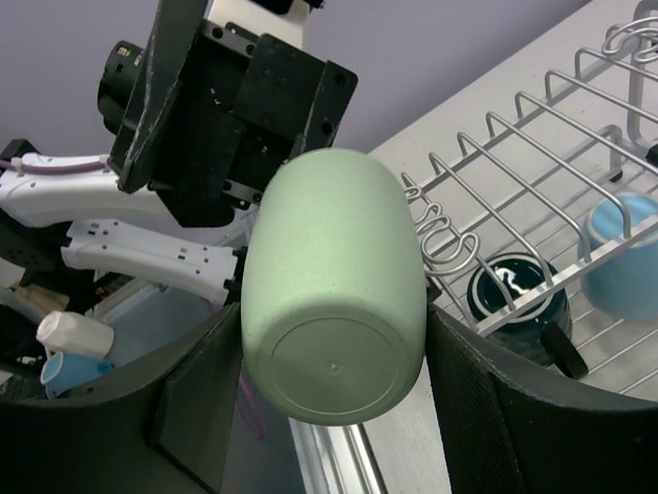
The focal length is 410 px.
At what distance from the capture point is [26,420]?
0.153ft

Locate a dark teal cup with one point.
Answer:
(513, 295)

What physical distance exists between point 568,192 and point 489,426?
0.542m

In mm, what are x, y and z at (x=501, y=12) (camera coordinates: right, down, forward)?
(298, -406, 705)

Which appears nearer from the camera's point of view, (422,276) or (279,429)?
(422,276)

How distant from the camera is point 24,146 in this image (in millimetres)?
408

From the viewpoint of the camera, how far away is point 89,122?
0.651m

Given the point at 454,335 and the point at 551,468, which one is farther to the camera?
the point at 454,335

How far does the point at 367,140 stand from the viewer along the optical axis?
803mm

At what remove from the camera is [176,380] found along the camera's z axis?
0.273ft

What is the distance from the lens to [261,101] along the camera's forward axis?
234mm

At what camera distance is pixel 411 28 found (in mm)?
684

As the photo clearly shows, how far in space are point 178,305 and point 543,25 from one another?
857mm

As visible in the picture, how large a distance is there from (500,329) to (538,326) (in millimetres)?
31

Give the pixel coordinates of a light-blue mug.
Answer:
[623, 254]

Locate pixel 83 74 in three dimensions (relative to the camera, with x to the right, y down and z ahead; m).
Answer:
(-0.360, -0.252, 0.606)

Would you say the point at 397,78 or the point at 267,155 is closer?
the point at 267,155

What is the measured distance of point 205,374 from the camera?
0.101 meters

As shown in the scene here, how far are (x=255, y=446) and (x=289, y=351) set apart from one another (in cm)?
51.2
